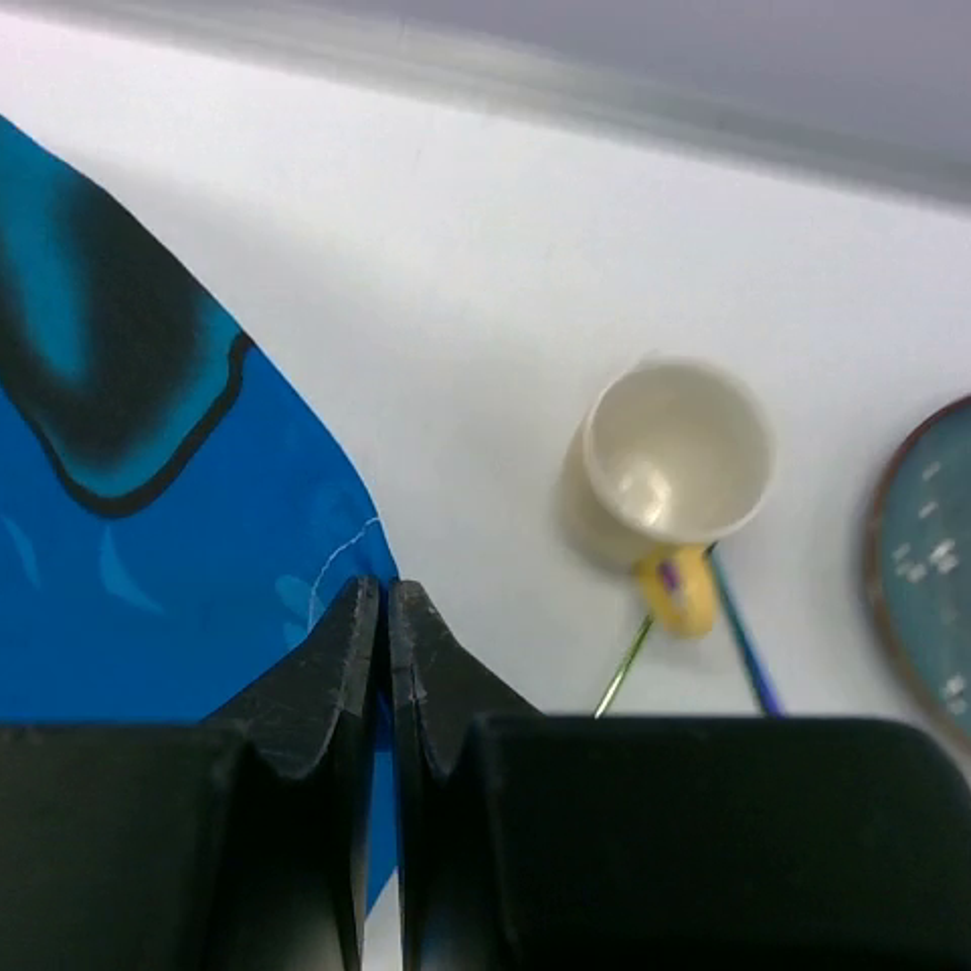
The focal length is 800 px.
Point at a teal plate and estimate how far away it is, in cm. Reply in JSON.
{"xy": [965, 587], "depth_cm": 40.1}
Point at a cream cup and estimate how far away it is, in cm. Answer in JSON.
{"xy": [676, 450], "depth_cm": 37.6}
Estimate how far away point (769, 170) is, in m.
0.49
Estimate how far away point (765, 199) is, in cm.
47.9
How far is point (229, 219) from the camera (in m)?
0.48
